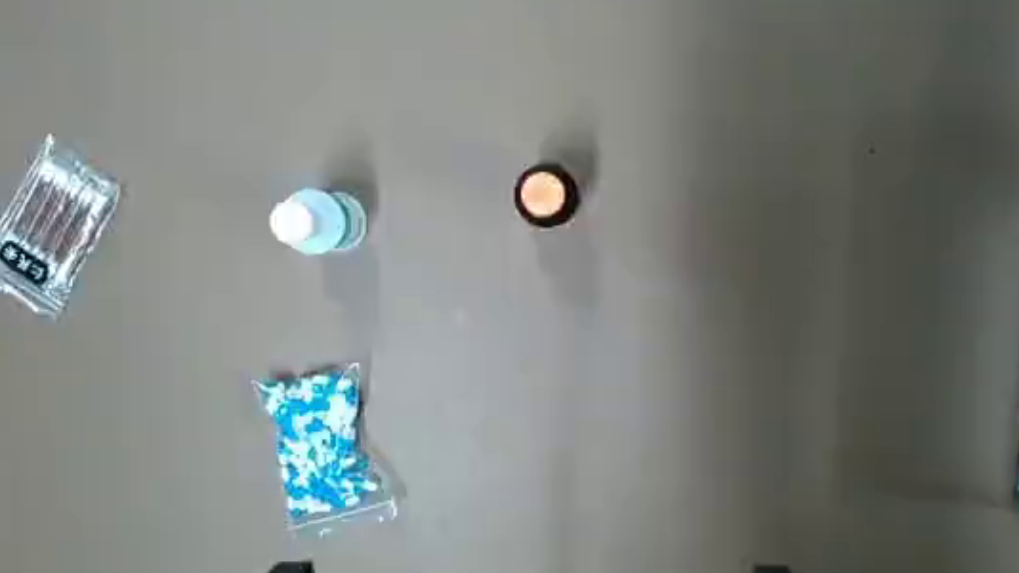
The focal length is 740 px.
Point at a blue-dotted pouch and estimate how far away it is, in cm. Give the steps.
Location: (331, 478)
Opposite edges: (307, 375), (343, 516)
Apparent size = sqrt((343 - 307)^2 + (516 - 375)^2) = 146 px
Physical size ≈ 12.3 cm
Distance from the camera = focal length * physical size / apparent size = 740 * 12.3 / 146 = 62.3 cm
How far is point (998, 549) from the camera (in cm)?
62.2
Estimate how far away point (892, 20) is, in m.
0.559
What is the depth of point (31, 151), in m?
0.581
